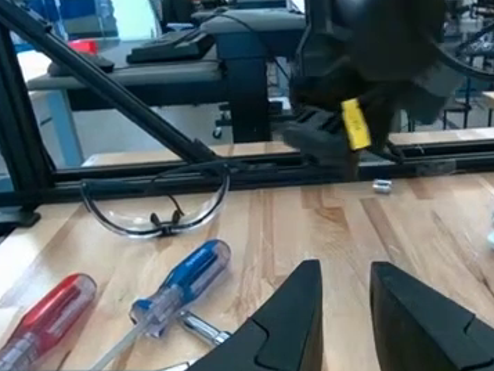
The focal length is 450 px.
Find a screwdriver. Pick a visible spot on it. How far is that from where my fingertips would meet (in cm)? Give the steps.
Where the fingertips would meet: at (350, 281), depth ≈ 10.9 cm
Screwdriver: at (46, 323), depth ≈ 30.9 cm
Forward = object depth - fingertip depth = 30.9 - 10.9 = 20.0 cm
Right of the fingertips ≈ -19.1 cm
Down from the fingertips ≈ 6.3 cm
Distance = √(forward² + right² + down²) = √(20.0² + (-19.1)² + 6.3²) = 28.4 cm
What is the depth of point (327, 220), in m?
0.477
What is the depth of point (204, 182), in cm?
54.2
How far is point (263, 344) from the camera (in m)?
0.066
